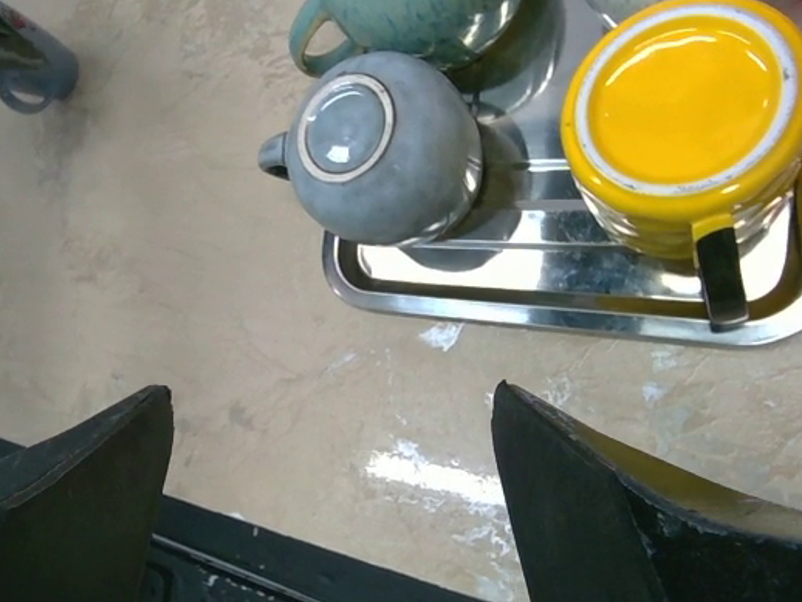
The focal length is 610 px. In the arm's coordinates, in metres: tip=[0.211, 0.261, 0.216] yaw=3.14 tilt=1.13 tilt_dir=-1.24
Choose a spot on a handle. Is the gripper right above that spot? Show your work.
Handle: at (717, 254)
Spot straight below the gripper: (555, 407)
Offset right in the picture: about 0.079 m
Offset up in the picture: about 0.054 m
Picture right, in the arm's axes = (cos(yaw), sin(yaw)) = (cos(3.14), sin(3.14)) = (-1.000, 0.002)
Picture up, in the arm's axes = (-sin(yaw), cos(yaw)) = (-0.002, -1.000)
Move = offset right * picture right + offset up * picture up = 0.079 * (-1.000, 0.002) + 0.054 * (-0.002, -1.000) = (-0.079, -0.054) m
New position = tip + move = (0.211, 0.261) + (-0.079, -0.054) = (0.132, 0.207) m
Distance to move = sqrt((-0.079)^2 + (-0.054)^2) = 0.096 m
Lined up (within 0.02 m)? 0.096 >= 0.02, so no
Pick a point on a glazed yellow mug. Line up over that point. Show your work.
Glazed yellow mug: at (689, 109)
Spot straight below the gripper: (555, 407)
Offset right in the picture: about 0.076 m
Offset up in the picture: about 0.101 m
Picture right, in the arm's axes = (cos(yaw), sin(yaw)) = (cos(3.14), sin(3.14)) = (-1.000, 0.002)
Picture up, in the arm's axes = (-sin(yaw), cos(yaw)) = (-0.002, -1.000)
Move = offset right * picture right + offset up * picture up = 0.076 * (-1.000, 0.002) + 0.101 * (-0.002, -1.000) = (-0.076, -0.101) m
New position = tip + move = (0.211, 0.261) + (-0.076, -0.101) = (0.135, 0.160) m
Distance to move = sqrt((-0.076)^2 + (-0.101)^2) = 0.126 m
Lined up to begin with (within 0.02 m)? 0.126 >= 0.02, so no
